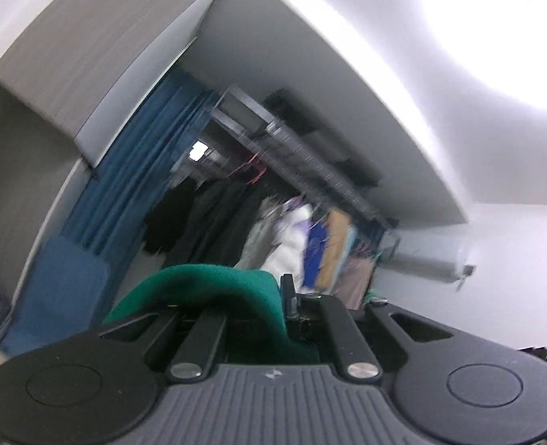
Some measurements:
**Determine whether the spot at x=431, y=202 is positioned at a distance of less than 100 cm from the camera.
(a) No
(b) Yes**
a

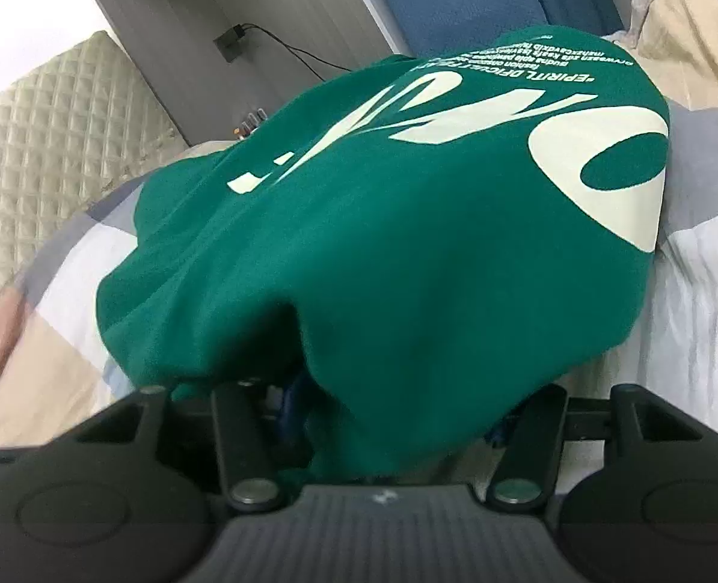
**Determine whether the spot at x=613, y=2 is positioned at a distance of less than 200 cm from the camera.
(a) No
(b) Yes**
b

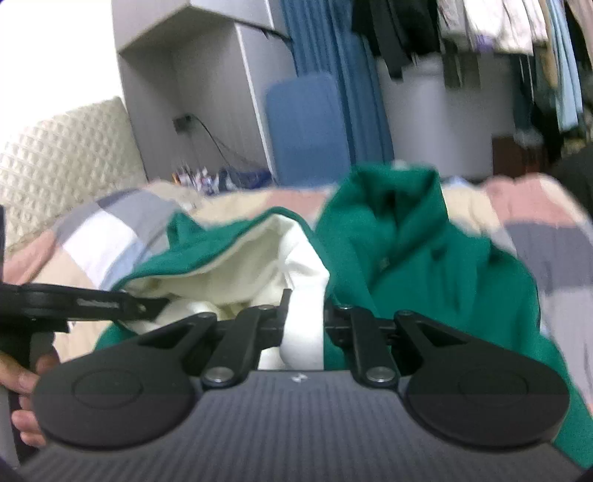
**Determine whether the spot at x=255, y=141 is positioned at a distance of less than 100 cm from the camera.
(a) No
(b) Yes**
a

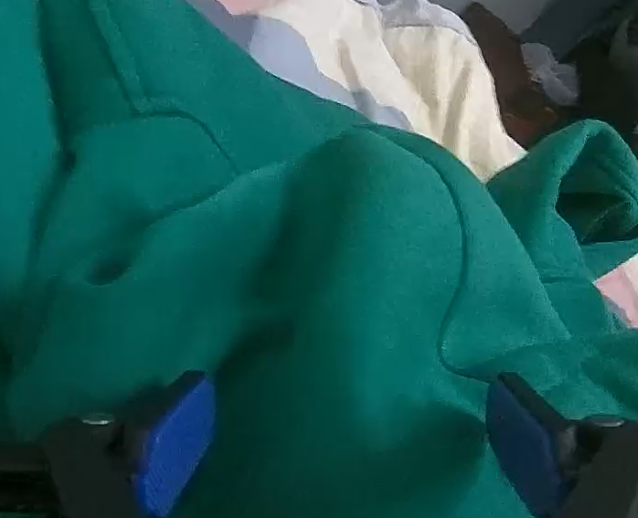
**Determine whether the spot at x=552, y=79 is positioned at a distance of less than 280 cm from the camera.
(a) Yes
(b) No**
a

